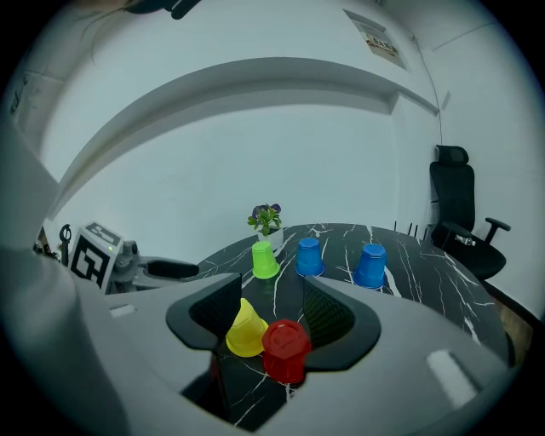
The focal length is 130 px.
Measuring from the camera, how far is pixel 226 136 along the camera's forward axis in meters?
0.535

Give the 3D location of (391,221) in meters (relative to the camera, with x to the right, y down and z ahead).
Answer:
(0.855, 0.064, 0.735)

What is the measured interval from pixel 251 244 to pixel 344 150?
0.665 metres

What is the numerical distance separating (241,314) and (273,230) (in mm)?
300

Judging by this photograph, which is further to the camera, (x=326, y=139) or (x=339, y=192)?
(x=339, y=192)

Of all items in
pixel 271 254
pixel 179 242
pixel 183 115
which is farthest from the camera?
pixel 179 242

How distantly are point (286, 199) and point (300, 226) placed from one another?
0.491ft

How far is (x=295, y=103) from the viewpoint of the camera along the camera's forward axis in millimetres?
522

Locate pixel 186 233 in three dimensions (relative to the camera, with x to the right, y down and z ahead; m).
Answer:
(-0.471, 0.114, 0.622)

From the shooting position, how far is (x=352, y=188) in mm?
652

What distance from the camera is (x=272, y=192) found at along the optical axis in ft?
2.026

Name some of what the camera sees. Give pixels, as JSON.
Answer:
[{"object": "wall notice", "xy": [379, 40]}]

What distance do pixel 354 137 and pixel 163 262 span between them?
921 millimetres

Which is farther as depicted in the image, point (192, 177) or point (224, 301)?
point (192, 177)

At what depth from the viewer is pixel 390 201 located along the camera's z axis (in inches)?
27.45

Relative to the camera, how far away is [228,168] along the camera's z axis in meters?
0.572

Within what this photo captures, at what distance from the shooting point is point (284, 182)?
61.2cm

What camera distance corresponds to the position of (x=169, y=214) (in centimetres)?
58.9
